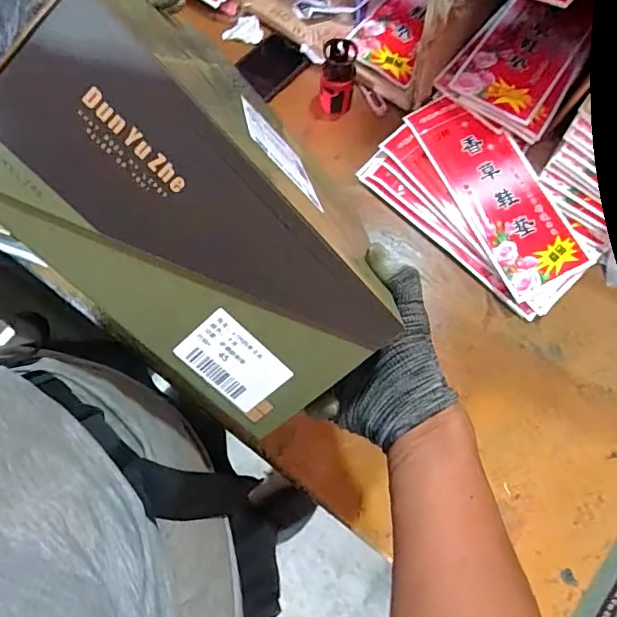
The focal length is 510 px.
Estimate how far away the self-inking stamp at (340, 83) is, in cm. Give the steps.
Edge pixels: (342, 38), (333, 118)
Real span ≈ 11.1 cm
Span in pixels = √((342 - 333)² + (118 - 38)²) = 81 px
Distance = focal length × real span / span in pixels = 510 × 11.1 / 81 = 69.9 cm
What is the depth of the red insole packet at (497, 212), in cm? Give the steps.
Edge pixels: (435, 101), (553, 288)
Real span ≈ 29.3 cm
Span in pixels = √((553 - 435)² + (288 - 101)²) = 221 px
Distance = focal length × real span / span in pixels = 510 × 29.3 / 221 = 67.6 cm
